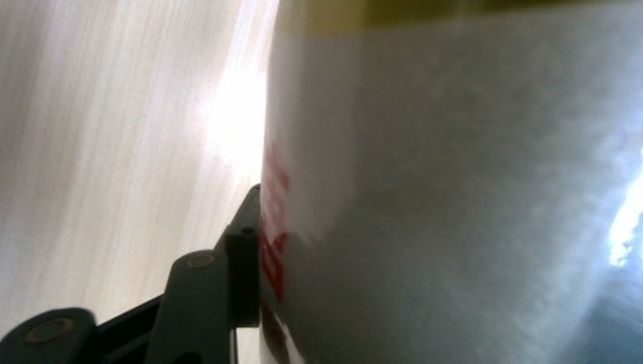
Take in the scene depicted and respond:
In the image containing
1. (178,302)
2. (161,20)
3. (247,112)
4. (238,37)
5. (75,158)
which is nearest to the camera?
(178,302)

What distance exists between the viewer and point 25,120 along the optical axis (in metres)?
0.130

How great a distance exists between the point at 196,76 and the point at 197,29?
2.8 cm

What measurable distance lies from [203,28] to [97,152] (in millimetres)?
100

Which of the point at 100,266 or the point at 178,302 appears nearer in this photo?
the point at 178,302

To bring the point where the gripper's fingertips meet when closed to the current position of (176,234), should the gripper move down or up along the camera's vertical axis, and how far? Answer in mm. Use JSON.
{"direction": "down", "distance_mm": 30}

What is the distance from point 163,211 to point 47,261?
0.221 feet

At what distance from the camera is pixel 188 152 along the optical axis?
22.1 cm

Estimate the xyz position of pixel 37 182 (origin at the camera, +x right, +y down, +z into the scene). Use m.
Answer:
(-0.122, 0.000, 0.140)

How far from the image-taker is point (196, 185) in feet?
0.781

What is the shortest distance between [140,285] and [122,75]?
13.1cm

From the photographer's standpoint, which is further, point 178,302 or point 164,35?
point 164,35

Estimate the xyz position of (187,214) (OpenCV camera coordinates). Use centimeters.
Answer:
(-9.6, 2.4, 23.7)

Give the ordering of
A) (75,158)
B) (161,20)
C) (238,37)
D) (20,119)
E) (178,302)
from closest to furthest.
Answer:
1. (178,302)
2. (20,119)
3. (75,158)
4. (161,20)
5. (238,37)

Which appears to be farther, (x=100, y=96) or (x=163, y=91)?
(x=163, y=91)

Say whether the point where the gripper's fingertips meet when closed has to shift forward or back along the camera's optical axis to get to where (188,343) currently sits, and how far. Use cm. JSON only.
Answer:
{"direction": "back", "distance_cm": 5.8}

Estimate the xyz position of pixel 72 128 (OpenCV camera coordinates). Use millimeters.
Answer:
(-112, -24, 147)

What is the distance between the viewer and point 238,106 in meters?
0.260

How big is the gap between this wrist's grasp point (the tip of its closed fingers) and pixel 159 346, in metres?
0.071

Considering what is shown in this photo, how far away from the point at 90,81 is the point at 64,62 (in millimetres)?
12

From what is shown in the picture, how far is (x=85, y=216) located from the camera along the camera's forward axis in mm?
164

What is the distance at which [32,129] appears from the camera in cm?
13.4

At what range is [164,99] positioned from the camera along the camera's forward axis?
191mm

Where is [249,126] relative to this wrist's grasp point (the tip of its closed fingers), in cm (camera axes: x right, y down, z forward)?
(-7.0, -5.4, 17.0)

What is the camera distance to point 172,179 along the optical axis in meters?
0.213

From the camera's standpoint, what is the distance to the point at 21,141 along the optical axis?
0.432 feet

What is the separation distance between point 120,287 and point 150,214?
4.6cm
